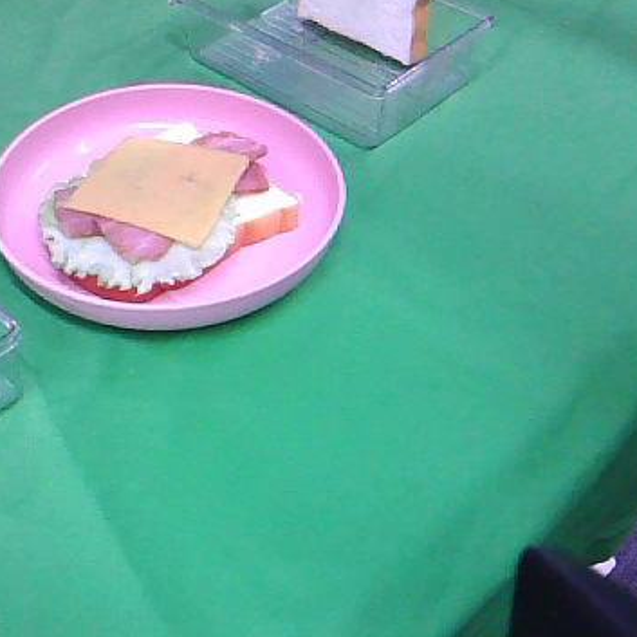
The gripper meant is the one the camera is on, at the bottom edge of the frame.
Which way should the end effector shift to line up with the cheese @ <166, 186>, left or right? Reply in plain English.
Left!
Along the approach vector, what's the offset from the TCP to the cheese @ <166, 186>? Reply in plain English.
The cheese @ <166, 186> is 17 in ahead.
